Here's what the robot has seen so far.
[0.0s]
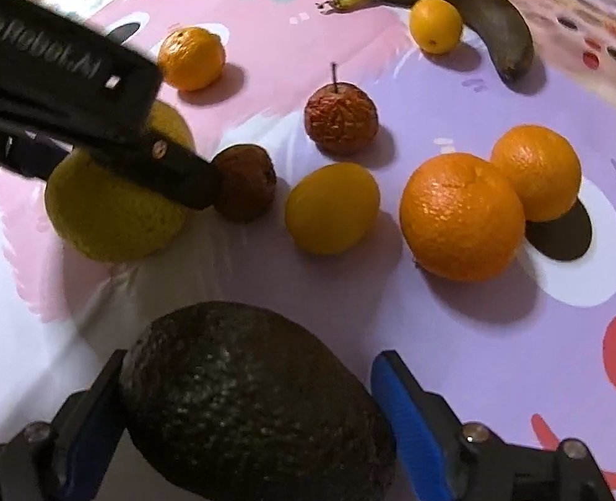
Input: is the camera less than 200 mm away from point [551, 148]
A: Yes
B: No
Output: A
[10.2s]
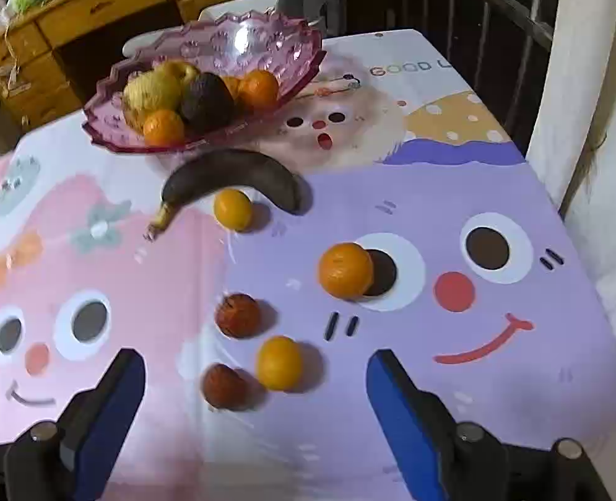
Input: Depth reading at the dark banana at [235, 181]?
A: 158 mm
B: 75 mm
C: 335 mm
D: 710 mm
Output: C
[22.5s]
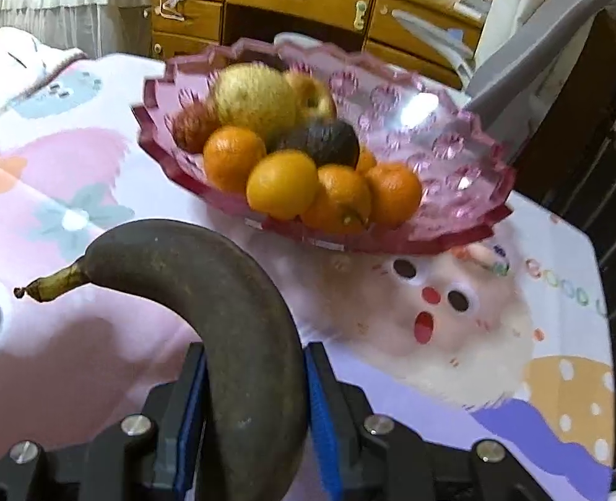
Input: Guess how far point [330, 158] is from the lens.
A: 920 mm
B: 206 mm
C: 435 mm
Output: B
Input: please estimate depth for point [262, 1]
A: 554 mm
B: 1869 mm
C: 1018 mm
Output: C
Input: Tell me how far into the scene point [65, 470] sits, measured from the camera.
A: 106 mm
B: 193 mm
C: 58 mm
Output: C
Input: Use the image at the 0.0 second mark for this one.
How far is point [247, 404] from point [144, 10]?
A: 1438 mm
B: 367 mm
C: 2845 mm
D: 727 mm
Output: B
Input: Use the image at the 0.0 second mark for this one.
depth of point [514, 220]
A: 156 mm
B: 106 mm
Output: B
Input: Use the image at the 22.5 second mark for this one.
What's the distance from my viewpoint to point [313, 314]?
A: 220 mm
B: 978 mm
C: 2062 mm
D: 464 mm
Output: A
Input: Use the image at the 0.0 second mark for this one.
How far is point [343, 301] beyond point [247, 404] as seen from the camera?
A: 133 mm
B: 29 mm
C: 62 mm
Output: C
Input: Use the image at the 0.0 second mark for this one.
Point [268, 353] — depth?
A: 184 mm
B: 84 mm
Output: B
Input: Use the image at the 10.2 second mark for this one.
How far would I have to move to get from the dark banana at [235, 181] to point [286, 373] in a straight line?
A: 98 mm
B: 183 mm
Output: B
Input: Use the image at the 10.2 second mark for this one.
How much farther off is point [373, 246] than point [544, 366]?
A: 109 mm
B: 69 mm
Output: B
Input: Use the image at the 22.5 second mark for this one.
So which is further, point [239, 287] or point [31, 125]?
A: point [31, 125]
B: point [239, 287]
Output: A
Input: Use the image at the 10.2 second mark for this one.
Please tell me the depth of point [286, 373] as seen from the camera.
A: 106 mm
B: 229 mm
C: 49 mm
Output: B
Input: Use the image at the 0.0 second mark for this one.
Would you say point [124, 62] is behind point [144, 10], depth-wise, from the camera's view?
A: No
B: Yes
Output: A
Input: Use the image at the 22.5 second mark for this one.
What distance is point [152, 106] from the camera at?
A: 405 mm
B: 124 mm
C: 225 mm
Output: C
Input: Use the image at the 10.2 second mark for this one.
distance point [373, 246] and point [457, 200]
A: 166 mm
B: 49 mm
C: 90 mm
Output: C
